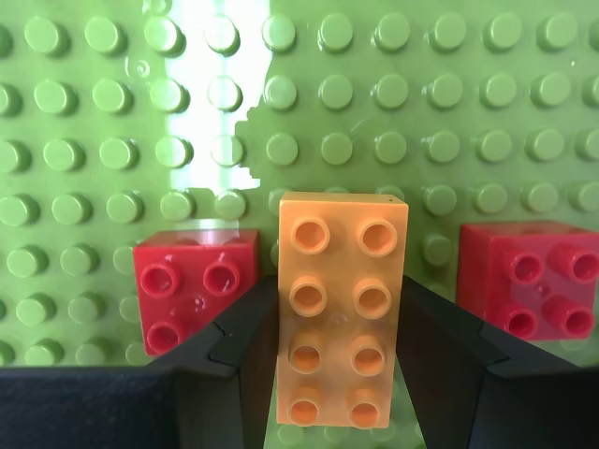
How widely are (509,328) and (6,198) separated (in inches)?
6.02

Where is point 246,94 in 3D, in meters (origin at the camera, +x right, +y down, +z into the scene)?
(-0.017, -0.038, 0.107)

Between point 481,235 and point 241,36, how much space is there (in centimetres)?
8.9

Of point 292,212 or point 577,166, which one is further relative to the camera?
point 577,166

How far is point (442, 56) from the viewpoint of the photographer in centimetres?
10.6

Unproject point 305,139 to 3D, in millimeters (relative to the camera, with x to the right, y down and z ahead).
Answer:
(0, -25, 110)

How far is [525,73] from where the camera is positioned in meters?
0.107

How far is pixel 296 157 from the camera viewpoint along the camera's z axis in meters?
0.111

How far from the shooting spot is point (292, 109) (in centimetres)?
10.8

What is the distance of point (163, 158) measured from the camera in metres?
0.110

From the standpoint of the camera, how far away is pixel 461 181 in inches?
4.48

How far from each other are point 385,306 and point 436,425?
28mm

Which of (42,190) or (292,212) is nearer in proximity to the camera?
(292,212)

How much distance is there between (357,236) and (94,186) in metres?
0.082

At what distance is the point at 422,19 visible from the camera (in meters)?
0.104

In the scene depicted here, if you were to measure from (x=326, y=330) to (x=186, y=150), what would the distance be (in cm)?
6.6

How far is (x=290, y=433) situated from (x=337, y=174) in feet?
0.310

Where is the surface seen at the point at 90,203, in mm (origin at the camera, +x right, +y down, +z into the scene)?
(-67, -6, 113)

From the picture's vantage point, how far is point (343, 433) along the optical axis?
0.133 m

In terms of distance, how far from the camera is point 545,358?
0.198ft
